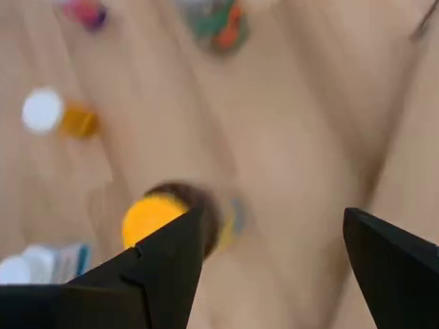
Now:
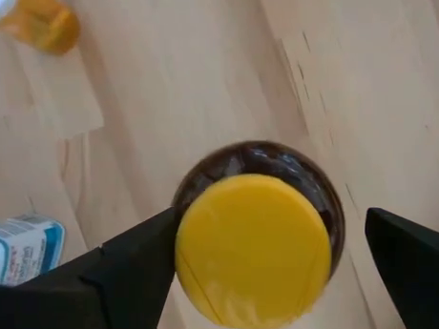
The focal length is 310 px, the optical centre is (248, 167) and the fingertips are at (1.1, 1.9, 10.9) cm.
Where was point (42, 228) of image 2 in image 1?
[76, 246]
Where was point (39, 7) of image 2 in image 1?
[77, 112]
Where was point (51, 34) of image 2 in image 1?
[83, 126]
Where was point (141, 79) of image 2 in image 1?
[135, 149]
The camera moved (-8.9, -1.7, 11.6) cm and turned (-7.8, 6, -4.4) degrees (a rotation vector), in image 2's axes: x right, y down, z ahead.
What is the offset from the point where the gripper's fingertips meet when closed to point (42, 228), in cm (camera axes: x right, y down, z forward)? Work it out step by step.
Match in image 1: (76, 246)
Lens distortion: small
Corrected for the turn = (76, 246) rotated by (7.8, -6, 4.4) degrees = (31, 191)
Disparity in y = 191 - 228 = -37 px
Pixels from centre = 191 - 167 = 24 px
Depth = (focal length * move down - pixels from centre * move ahead) / disparity = (310 * (-1.7) - 24 * 11.6) / (-37) = (-527 - 278.4) / (-37) = -805.4 / (-37) = 21.8 cm
Right of the camera = (x - centre x) * depth / focal length = (42 - 248) * 21.8 / 310 = -14.5 cm
Down from the camera = (y - centre y) * depth / focal length = (228 - 167) * 21.8 / 310 = 4.3 cm
Offset = (right, down, depth) - fingertips = (-14.5, 4.3, 21.8) - (1.1, 1.9, 10.9) = (-15.6, 2.4, 10.9) cm
Between the fingers? no
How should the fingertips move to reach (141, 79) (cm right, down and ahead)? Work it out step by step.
Match in image 1: (135, 149)
Lens distortion: small
Corrected for the turn = (135, 149) rotated by (7.8, -6, 4.4) degrees = (97, 94)
Disparity in x = 97 - 141 = -44 px
Pixels from centre = 97 - 248 = -151 px
Depth = (focal length * move right - pixels from centre * move ahead) / disparity = (310 * (-8.9) - (-151) * 11.6) / (-44) = (-2759 - (-1751.6)) / (-44) = -1007.4 / (-44) = 22.9 cm
Right of the camera = (x - centre x) * depth / focal length = (141 - 248) * 22.9 / 310 = -7.9 cm
Down from the camera = (y - centre y) * depth / focal length = (79 - 167) * 22.9 / 310 = -6.5 cm
Offset = (right, down, depth) - fingertips = (-7.9, -6.5, 22.9) - (1.1, 1.9, 10.9) = (-9.0, -8.4, 12.0) cm
Between the fingers? no
